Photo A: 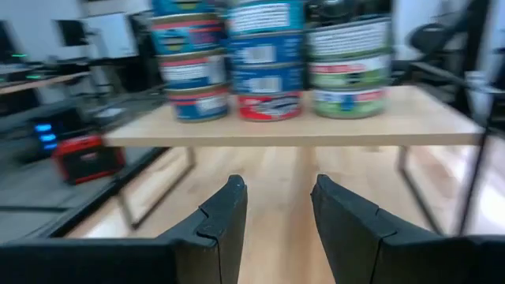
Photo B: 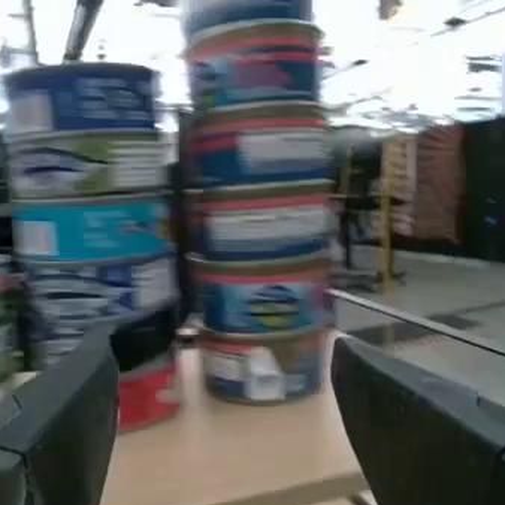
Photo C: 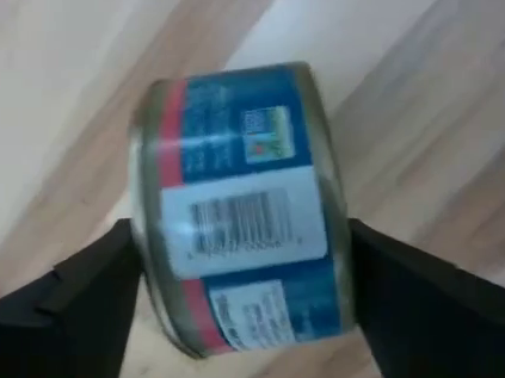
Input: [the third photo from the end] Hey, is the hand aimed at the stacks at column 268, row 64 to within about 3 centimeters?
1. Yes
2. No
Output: 2
